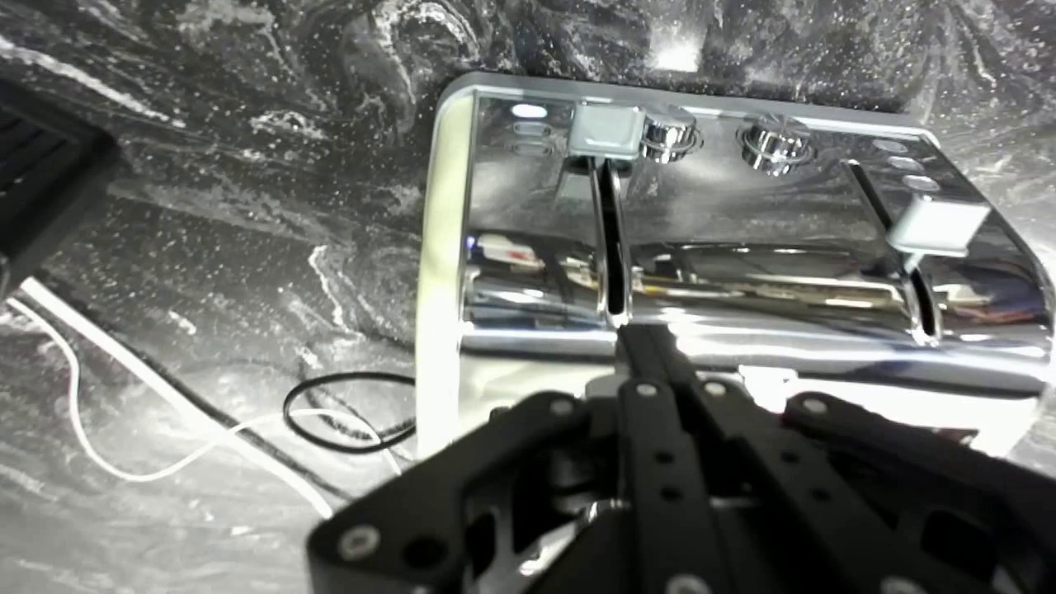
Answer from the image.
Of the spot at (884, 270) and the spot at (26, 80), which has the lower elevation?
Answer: The spot at (26, 80)
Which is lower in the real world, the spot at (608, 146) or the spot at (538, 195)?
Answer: The spot at (608, 146)
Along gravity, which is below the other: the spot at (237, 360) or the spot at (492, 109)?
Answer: The spot at (237, 360)
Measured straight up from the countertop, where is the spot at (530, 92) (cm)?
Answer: 2.6 centimetres
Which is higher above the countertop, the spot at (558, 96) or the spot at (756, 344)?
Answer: The spot at (756, 344)
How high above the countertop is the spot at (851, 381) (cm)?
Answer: 16.7 centimetres
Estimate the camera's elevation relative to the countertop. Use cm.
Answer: 31.9 centimetres
